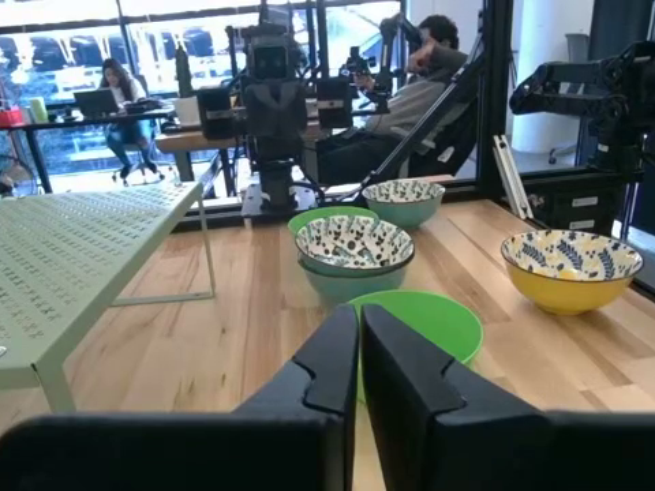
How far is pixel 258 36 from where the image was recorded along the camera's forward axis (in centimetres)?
56.9

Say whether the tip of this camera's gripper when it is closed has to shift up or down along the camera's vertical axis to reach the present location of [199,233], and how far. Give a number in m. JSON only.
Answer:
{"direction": "up", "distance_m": 0.039}

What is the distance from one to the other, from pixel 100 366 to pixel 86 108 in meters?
3.825

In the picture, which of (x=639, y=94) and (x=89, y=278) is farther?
(x=639, y=94)

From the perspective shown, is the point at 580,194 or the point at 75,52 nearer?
the point at 580,194

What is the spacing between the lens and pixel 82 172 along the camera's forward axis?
3.820m

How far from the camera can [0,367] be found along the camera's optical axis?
7.06 inches

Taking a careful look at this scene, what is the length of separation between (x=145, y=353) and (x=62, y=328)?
0.738 ft

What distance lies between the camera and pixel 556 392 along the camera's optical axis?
0.329 metres

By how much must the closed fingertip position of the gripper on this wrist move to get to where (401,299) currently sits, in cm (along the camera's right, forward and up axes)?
(5.8, 28.7, -2.8)

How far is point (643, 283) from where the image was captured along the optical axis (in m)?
0.456

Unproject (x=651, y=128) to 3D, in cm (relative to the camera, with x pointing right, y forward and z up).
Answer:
(54.5, 74.7, 19.6)

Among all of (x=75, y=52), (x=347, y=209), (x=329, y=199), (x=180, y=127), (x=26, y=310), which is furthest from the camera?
(x=75, y=52)

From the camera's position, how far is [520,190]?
0.694m

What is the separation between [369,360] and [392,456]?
0.062 feet

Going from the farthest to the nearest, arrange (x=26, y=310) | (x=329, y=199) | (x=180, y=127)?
(x=180, y=127)
(x=329, y=199)
(x=26, y=310)

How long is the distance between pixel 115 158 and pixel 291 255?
12.351 feet

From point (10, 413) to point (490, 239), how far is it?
1.851 ft

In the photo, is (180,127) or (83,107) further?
(83,107)

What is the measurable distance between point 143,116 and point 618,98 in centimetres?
356.5

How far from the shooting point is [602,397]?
12.59 inches

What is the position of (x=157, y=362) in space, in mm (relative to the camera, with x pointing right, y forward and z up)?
(-156, 401, -107)

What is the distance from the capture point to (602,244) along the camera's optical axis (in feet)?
1.465

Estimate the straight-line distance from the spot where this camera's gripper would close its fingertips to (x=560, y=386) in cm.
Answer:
29.3

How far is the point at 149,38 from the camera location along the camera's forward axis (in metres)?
3.467

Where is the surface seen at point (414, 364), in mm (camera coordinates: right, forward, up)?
(14, 73, -20)

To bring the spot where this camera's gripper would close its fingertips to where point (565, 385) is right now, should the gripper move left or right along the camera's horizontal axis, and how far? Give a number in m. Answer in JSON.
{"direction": "right", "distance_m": 0.172}
